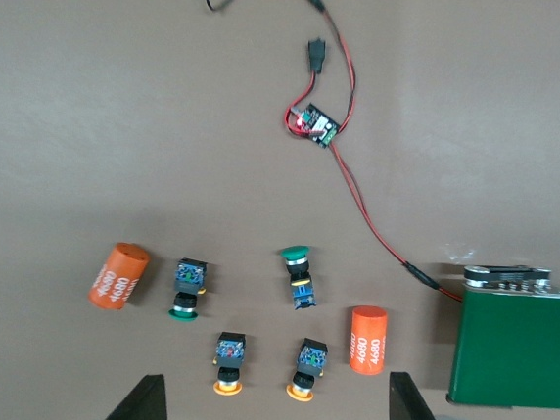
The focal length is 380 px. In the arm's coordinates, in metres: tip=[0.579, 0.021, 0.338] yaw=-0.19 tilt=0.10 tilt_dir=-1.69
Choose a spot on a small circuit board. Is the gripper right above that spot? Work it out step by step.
Small circuit board: pixel (316, 125)
Where the gripper would land: (294, 234)
Error right in the picture ~ 0.032 m
Error up in the picture ~ 0.141 m
Picture right, in the arm's axes = (cos(yaw), sin(yaw)) = (cos(-0.19), sin(-0.19)) = (0.982, -0.189)
Picture up, in the arm's axes = (-sin(yaw), cos(yaw)) = (0.189, 0.982)
Move = error right * picture right + error up * picture up = 0.032 * (0.982, -0.189) + 0.141 * (0.189, 0.982) = (0.058, 0.132) m
Target = tip + move = (0.579, 0.021) + (0.058, 0.132) = (0.637, 0.153) m
Length of the move = sqrt(0.058**2 + 0.132**2) = 0.144 m
Lined up (within 0.02 m)? 0.144 >= 0.02, so no
